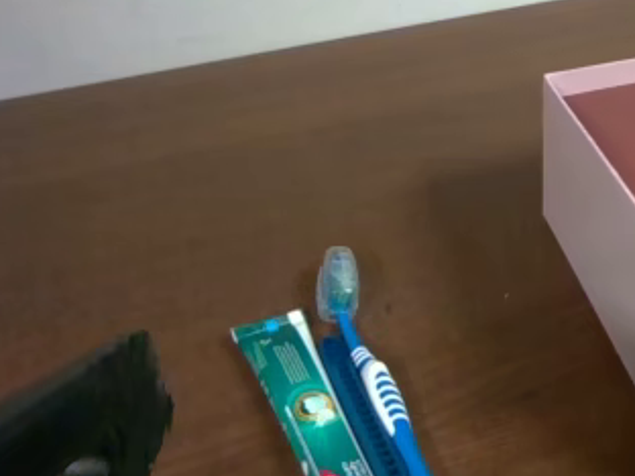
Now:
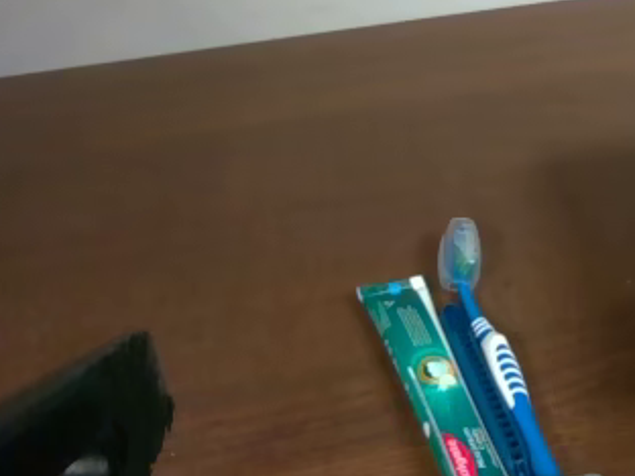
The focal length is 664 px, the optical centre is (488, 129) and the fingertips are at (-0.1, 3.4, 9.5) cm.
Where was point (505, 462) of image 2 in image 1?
out of view
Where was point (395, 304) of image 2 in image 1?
[272, 342]
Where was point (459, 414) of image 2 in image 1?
[336, 449]
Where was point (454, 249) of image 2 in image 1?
[331, 279]
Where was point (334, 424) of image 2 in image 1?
[210, 475]
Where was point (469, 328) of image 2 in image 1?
[348, 358]
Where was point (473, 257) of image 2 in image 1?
[350, 286]
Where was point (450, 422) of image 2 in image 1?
[328, 458]
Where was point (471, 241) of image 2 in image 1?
[347, 269]
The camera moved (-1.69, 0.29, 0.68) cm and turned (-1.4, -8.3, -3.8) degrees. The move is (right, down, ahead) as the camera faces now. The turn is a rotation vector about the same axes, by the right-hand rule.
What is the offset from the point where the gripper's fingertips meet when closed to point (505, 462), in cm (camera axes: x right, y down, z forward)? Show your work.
Match in image 1: out of view, so can't triangulate
Depth ≈ 23.8 cm
Right of the camera ≈ 0.6 cm
Down from the camera ≈ 12.1 cm
Offset = (right, down, depth) − fingertips = (0.6, 12.1, 23.8) − (-0.1, 3.4, 9.5) = (0.7, 8.7, 14.3) cm
If I closed now, would that point be between the fingertips? no
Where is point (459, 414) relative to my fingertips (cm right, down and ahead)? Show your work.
Match in image 1: (336, 449)
Lens distortion: small
With the camera's turn undone = (336, 449) rotated by (1.4, 8.3, 3.8) degrees = (416, 415)
Parallax in x = 416 − 459 = -43 px
Pixels from centre = 416 − 488 = -72 px
Depth = (focal length × move right − pixels from centre × move ahead) ÷ parallax = (664 × (-1.69) − (-72) × 0.68) ÷ (-43) = (-1122.16 − (-48.96)) ÷ (-43) = -1073.2 ÷ (-43) = 25.0 cm
Right of the camera = (x − centre x) × depth ÷ focal length = (459 − 488) × 25.0 ÷ 664 = -1.1 cm
Down from the camera = (y − centre y) × depth ÷ focal length = (414 − 129) × 25.0 ÷ 664 = 10.7 cm
Offset = (right, down, depth) − fingertips = (-1.1, 10.7, 25.0) − (-0.1, 3.4, 9.5) = (-1.0, 7.3, 15.5) cm
If I closed now, would that point be between the fingertips? no
